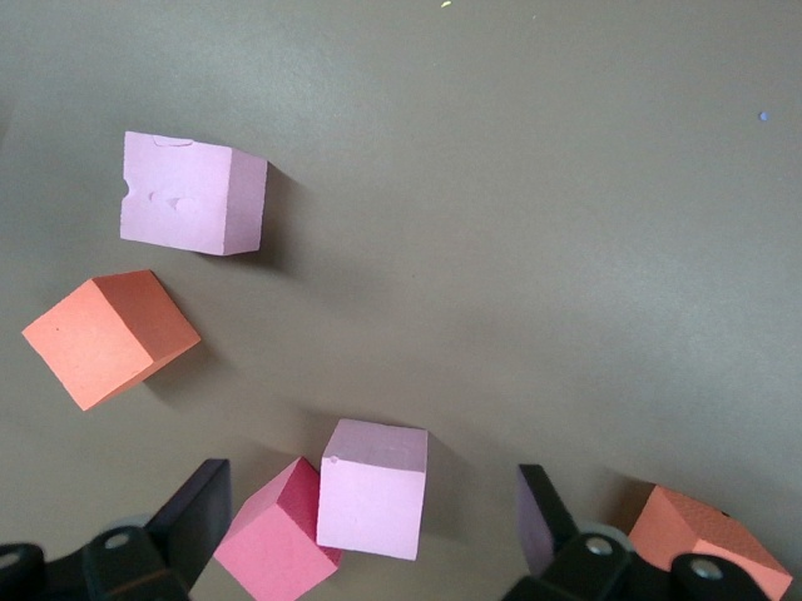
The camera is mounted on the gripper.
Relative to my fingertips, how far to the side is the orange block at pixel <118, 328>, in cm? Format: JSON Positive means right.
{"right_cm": -16.0}
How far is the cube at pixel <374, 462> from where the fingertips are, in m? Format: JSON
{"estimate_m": 0.133}
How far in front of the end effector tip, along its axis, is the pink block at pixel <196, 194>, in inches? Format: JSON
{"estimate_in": 4.5}
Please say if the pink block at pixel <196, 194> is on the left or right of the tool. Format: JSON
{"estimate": "left"}
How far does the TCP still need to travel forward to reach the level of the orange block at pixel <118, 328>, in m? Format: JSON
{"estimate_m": 0.125}
